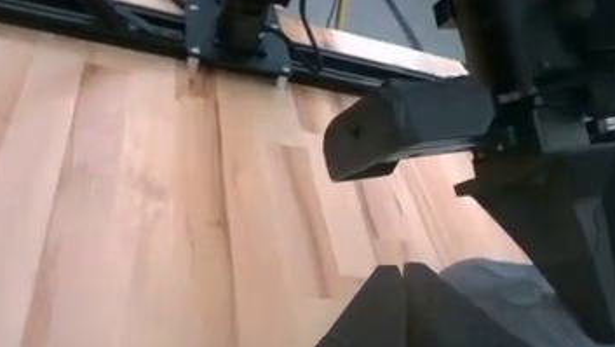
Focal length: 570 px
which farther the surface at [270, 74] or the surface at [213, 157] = The surface at [270, 74]
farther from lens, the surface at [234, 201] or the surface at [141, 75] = The surface at [141, 75]
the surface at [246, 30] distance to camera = 673 millimeters
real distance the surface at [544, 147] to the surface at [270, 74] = 528 millimeters
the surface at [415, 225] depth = 577 millimeters
